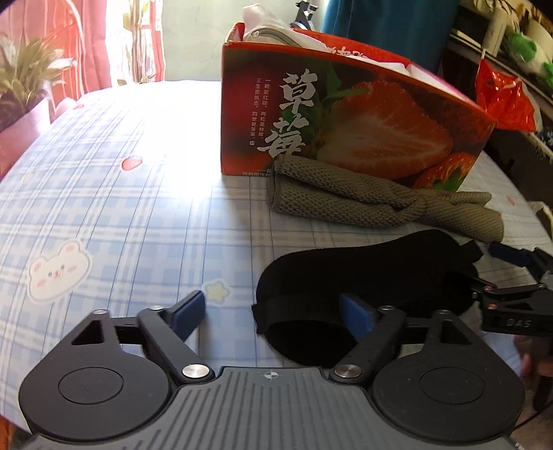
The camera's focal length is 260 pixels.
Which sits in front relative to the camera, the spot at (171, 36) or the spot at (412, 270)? spot at (412, 270)
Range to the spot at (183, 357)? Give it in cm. 6.6
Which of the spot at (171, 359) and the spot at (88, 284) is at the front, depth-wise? spot at (171, 359)
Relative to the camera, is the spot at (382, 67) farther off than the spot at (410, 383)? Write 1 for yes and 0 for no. 1
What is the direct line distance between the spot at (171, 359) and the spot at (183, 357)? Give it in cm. 0.3
